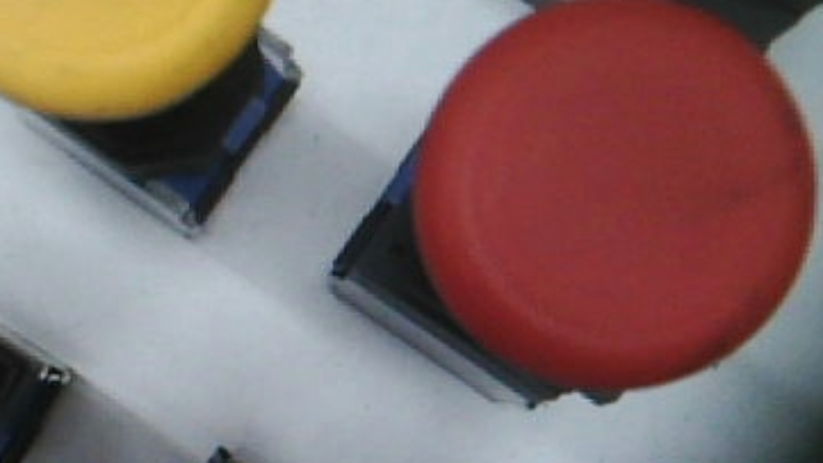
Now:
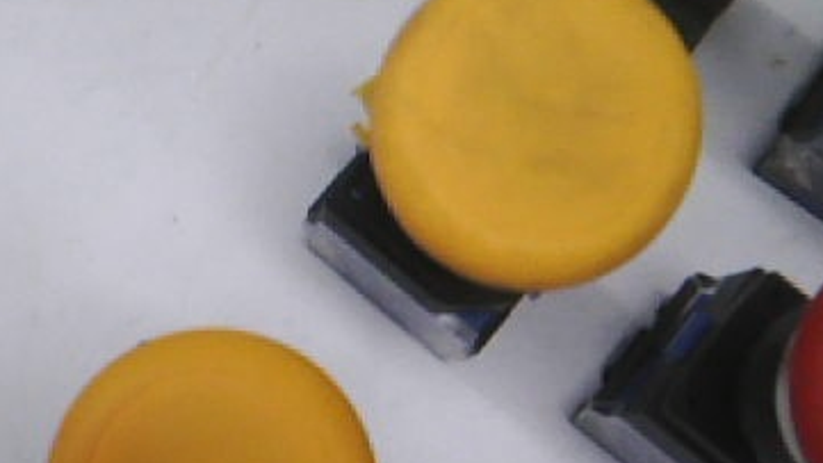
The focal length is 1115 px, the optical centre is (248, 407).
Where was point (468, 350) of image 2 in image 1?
[190, 219]
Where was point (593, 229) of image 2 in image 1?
[155, 36]
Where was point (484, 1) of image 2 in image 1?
out of view
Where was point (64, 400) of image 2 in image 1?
out of view
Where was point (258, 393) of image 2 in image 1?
out of view
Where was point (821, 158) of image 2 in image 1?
out of view
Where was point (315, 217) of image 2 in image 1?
out of view
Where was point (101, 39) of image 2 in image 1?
out of view
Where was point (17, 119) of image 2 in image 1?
out of view
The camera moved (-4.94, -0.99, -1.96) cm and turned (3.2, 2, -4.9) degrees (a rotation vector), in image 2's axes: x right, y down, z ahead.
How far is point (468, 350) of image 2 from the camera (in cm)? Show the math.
Same point in image 1: (190, 219)
Lens distortion: small
With the camera's turn undone = (190, 219) rotated by (-3.2, -2, 4.9) degrees = (165, 276)
Parallax in x = 165 − 468 = -303 px
Pixels from centre = 165 − 248 = -83 px
Depth = (focal length × move right − pixels from centre × move ahead) / parallax = (1115 × (-4.94) − (-83) × (-1.96)) / (-303) = (-5508.1 − 162.68) / (-303) = -5670.78 / (-303) = 18.7 cm
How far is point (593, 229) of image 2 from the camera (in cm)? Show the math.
Same point in image 1: (155, 36)
Lens distortion: small
With the camera's turn undone = (155, 36) rotated by (-3.2, -2, 4.9) degrees = (147, 95)
Parallax in x = 147 − 593 = -446 px
Pixels from centre = 147 − 248 = -101 px
Depth = (focal length × move right − pixels from centre × move ahead) / parallax = (1115 × (-4.94) − (-101) × (-1.96)) / (-446) = (-5508.1 − 197.96) / (-446) = -5706.06 / (-446) = 12.8 cm
